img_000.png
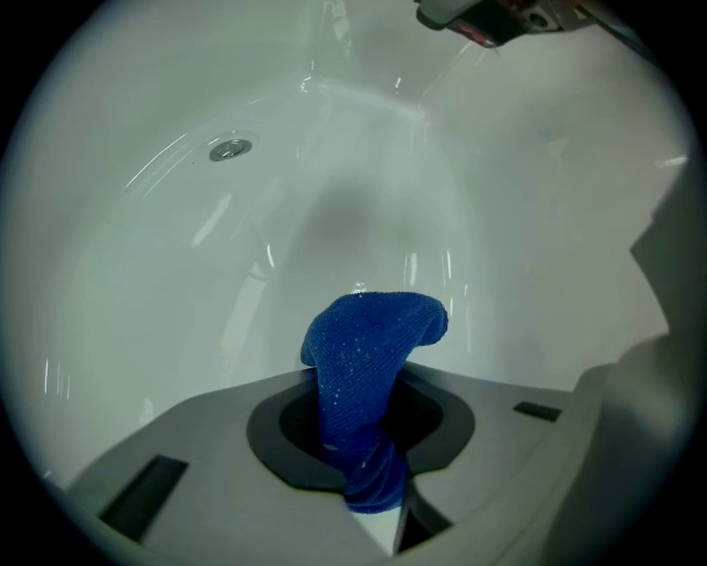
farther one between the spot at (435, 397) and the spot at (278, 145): The spot at (278, 145)
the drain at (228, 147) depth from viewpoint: 6.6 in
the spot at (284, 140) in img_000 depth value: 8.2 in
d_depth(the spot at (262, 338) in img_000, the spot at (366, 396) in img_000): 2.3 in
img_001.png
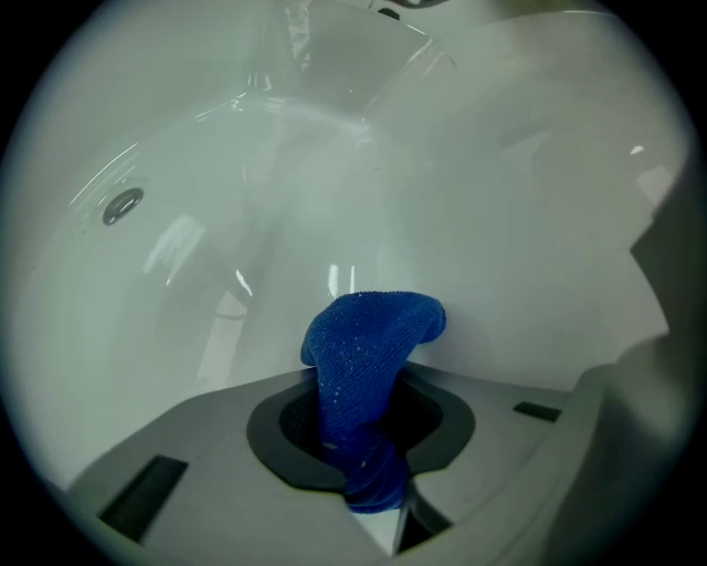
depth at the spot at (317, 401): 2.9 in
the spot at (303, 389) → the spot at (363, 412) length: 1.2 in
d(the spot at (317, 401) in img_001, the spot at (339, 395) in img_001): 0.6 in
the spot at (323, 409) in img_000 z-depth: 2.7 in
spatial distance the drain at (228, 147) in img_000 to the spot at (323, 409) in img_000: 12.7 in
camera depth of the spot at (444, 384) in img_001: 2.7 in
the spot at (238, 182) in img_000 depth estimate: 6.3 in
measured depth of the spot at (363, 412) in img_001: 2.7 in
